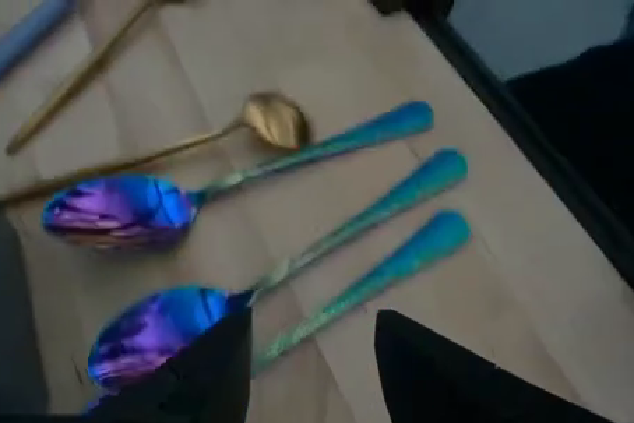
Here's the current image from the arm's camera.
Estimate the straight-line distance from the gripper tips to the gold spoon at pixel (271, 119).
151 millimeters.
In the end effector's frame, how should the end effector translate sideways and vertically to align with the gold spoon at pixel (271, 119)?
Left: 15 millimeters / up: 42 millimeters.
